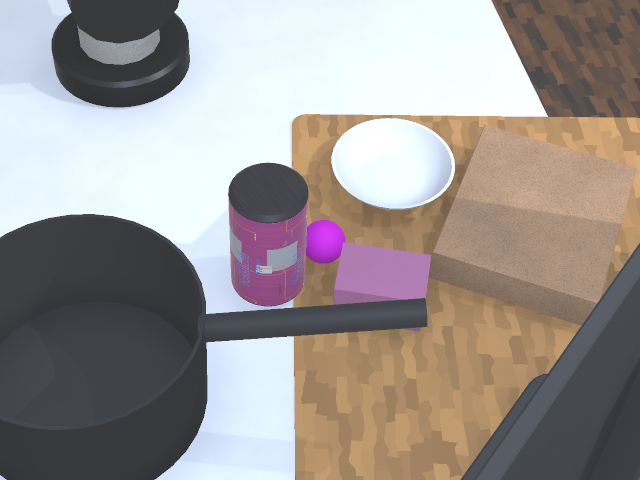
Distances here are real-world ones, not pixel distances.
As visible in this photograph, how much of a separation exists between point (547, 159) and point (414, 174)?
127 millimetres

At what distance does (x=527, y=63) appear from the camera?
2.667 metres

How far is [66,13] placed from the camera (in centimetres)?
128.7

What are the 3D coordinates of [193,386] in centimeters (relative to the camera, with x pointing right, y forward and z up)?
(-9.6, 90.2, -11.2)

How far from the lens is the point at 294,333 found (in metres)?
0.888

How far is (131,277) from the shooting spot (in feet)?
3.303

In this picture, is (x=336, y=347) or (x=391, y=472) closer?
(x=391, y=472)

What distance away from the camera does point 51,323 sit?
3.354ft

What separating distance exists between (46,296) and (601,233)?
49.2cm

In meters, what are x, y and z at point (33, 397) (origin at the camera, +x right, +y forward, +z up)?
(-0.236, 0.975, -0.130)

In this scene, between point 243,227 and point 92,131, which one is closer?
point 243,227

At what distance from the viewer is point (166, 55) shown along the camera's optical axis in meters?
1.199

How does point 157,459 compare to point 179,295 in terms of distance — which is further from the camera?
point 179,295

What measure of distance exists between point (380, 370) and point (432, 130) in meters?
0.295

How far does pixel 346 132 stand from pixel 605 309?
68.6 cm

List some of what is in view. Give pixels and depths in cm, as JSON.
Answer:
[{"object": "ball", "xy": [324, 241], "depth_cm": 104.8}, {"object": "bowl", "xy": [393, 163], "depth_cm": 115.5}]

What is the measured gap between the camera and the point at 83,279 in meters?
1.014

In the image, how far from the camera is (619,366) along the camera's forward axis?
24.20 inches
